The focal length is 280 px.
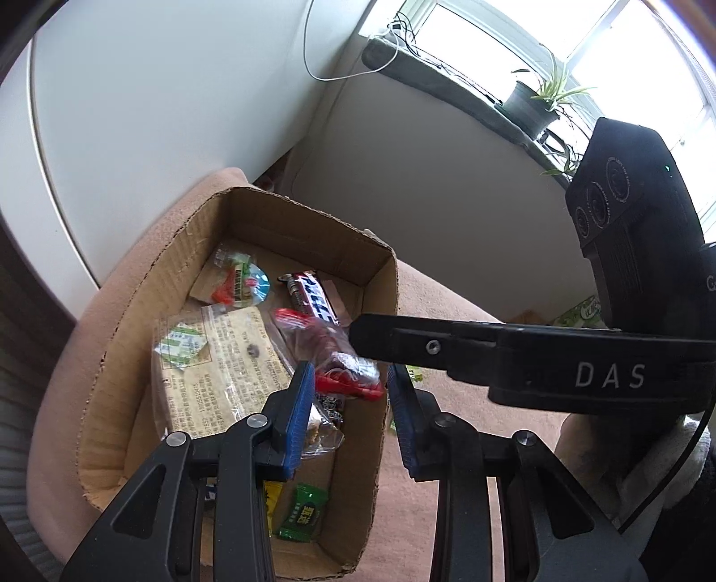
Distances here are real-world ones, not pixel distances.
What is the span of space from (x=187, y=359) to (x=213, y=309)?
0.042 meters

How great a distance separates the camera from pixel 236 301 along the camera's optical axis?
200mm

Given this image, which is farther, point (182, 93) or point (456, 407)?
point (456, 407)

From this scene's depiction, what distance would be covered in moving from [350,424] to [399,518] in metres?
0.105

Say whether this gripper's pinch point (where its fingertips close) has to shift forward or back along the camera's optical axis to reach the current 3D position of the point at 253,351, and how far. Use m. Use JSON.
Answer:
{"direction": "forward", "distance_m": 0.024}

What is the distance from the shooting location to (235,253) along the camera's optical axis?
0.224 metres

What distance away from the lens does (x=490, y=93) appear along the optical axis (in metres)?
0.849

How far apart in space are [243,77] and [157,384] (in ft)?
1.060

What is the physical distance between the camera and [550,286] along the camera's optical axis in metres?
0.788

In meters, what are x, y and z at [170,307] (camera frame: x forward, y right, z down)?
(0.178, -0.140, 0.007)

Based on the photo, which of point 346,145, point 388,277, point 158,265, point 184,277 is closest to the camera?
point 158,265

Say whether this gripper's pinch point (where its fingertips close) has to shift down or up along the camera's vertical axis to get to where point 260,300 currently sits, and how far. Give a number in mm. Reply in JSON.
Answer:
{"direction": "up", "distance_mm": 33}

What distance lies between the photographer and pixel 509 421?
0.929ft

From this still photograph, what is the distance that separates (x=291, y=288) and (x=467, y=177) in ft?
1.940

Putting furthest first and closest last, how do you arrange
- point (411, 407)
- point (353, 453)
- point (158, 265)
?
1. point (353, 453)
2. point (158, 265)
3. point (411, 407)

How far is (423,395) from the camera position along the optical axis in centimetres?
9.2

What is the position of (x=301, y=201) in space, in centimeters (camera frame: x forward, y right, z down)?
(80.1, -15.7, -29.7)

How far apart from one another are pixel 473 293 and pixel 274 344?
89.5cm

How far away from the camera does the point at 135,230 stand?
20.5cm

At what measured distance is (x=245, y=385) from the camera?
136 mm

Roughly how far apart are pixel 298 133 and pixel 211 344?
591 mm

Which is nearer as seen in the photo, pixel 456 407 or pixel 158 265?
pixel 158 265

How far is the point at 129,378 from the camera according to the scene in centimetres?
13.0

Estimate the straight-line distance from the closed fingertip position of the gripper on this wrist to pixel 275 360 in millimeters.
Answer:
52

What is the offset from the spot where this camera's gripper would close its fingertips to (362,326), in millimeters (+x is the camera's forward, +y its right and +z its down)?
(-22, 4, -23)

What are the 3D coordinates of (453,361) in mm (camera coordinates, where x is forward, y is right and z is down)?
(78, 31, 19)

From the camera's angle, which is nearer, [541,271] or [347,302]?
[347,302]
